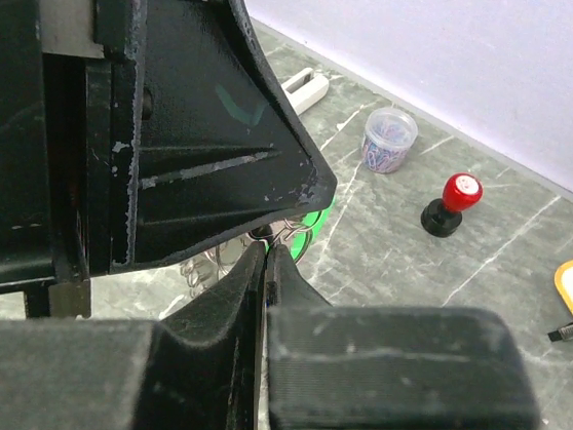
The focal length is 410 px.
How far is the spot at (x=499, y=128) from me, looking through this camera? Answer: 53.2 cm
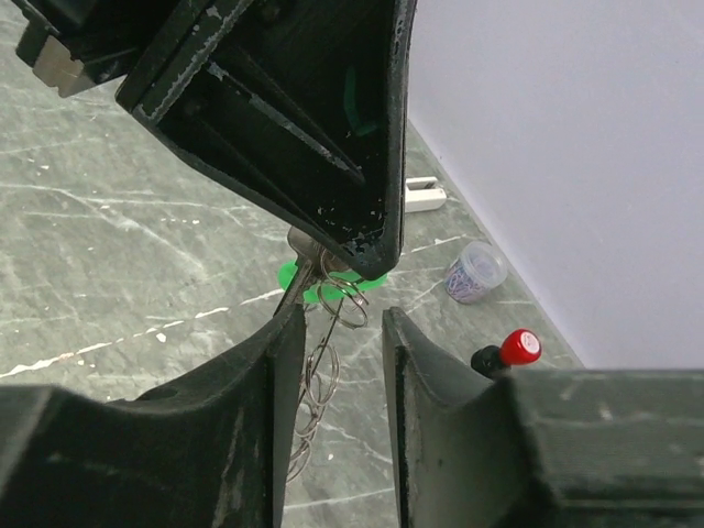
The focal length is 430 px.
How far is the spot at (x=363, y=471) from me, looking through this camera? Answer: 37.7 cm
